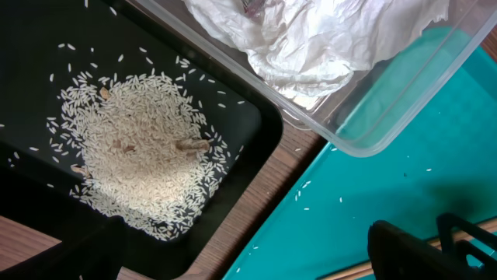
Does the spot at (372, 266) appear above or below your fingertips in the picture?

The spot at (372, 266) appears below the fingertips in the picture.

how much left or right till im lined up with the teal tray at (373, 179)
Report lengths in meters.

From here, 0.134 meters right.

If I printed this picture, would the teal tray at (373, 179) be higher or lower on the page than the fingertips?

The teal tray at (373, 179) is higher in the picture.

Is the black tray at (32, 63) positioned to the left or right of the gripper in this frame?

I'm going with left.

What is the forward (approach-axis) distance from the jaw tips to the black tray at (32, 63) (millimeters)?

138 millimeters ahead.

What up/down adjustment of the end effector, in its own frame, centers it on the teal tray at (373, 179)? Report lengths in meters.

In the gripper's frame, the vertical correction needed to align with the teal tray at (373, 179) is 0.084 meters down.

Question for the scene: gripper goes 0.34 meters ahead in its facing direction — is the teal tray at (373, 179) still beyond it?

no

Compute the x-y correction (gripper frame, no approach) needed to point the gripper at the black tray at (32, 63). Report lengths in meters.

It's 0.176 meters left and 0.040 meters up in the gripper's frame.

